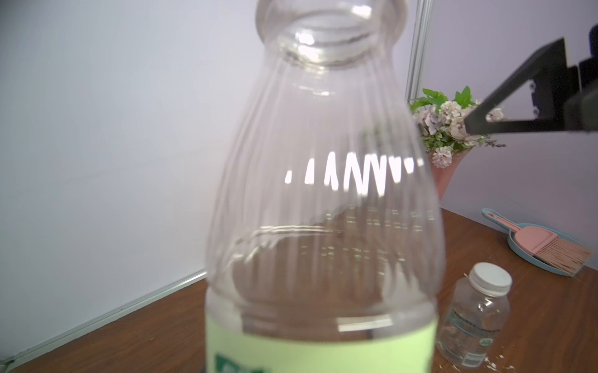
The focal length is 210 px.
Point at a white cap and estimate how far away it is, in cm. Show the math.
Position in the image: (490, 279)
Edge pixels: (484, 294), (496, 265)
Span in pixels = sqrt((496 - 484)**2 + (294 - 265)**2) = 31 px
Physical span ~ 4.3 cm
Distance from the camera = focal length * physical span / span in pixels = 210 * 4.3 / 31 = 29.1 cm
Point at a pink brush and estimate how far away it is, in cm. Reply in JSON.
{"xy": [543, 249], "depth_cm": 47.8}
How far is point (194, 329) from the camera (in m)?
0.422
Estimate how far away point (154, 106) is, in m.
0.379
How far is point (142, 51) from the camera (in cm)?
34.4
